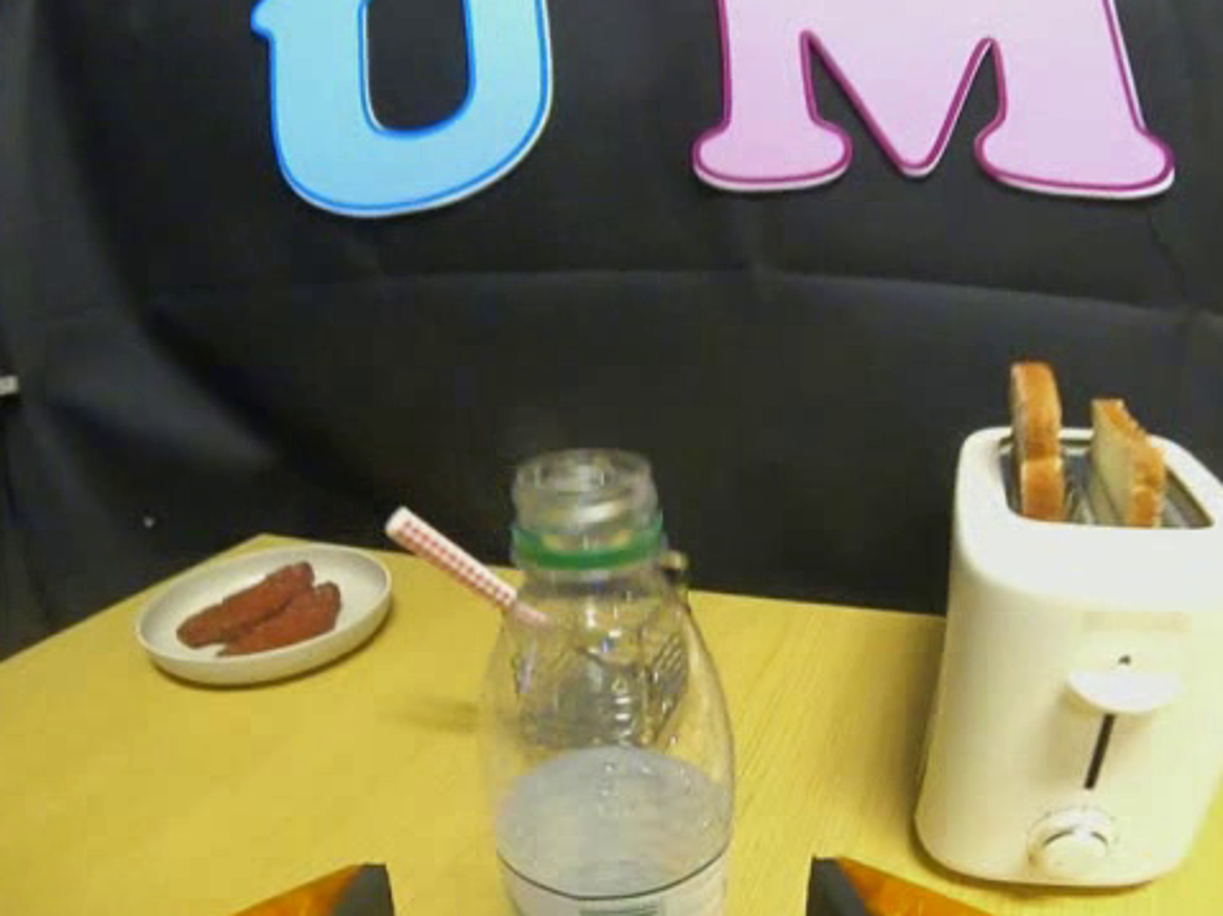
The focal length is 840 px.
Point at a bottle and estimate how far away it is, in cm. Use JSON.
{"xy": [607, 748], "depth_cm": 15.7}
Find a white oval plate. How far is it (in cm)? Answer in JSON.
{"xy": [367, 589], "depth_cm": 61.2}
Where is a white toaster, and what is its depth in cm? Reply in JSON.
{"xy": [1106, 620], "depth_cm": 23.3}
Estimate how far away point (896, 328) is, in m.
0.542
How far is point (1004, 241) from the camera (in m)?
0.487
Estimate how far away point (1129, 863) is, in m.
0.265
